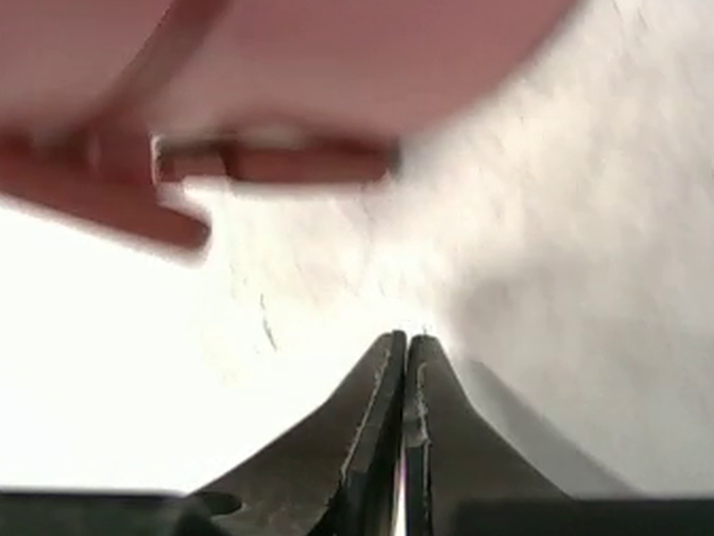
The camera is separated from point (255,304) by 0.212 m.
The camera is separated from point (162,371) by 0.250 m.
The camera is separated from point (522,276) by 0.150 m.
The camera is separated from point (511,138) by 0.149 m.
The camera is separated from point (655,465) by 0.132 m.
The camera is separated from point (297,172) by 0.155 m.
